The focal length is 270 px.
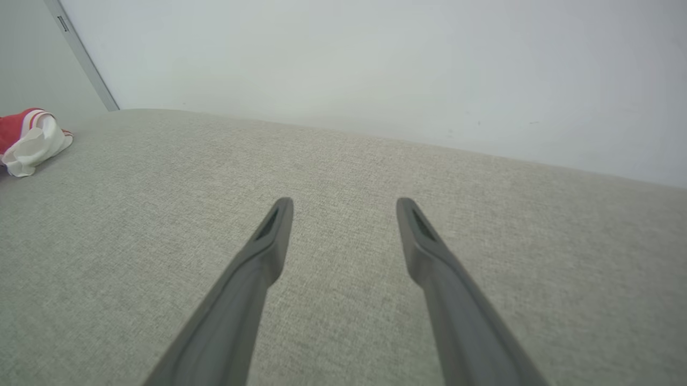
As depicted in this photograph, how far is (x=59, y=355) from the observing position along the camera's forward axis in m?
0.13

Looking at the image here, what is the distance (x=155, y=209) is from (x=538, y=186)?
0.32 m

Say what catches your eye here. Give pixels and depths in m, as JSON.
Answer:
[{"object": "evenly lit pale wall", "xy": [376, 65], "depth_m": 0.410}]

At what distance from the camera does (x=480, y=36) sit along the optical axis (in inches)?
13.13

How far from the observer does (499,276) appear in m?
0.15

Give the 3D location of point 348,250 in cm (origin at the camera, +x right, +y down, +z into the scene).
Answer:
(0.4, 3.9, 16.9)

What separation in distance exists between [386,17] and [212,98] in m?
0.44

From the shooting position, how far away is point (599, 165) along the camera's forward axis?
35.6 cm

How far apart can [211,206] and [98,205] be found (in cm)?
10.9

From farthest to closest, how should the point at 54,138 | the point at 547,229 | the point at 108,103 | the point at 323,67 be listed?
the point at 108,103
the point at 323,67
the point at 54,138
the point at 547,229

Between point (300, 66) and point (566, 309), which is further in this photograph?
point (300, 66)

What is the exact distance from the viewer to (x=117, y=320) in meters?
0.14

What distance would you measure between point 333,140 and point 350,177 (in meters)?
0.09

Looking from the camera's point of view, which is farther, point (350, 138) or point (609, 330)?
point (350, 138)

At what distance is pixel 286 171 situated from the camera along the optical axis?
24.7cm

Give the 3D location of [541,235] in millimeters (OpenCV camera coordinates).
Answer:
(132, 30, 170)

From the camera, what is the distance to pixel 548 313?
0.424ft

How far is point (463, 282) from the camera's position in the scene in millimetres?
69
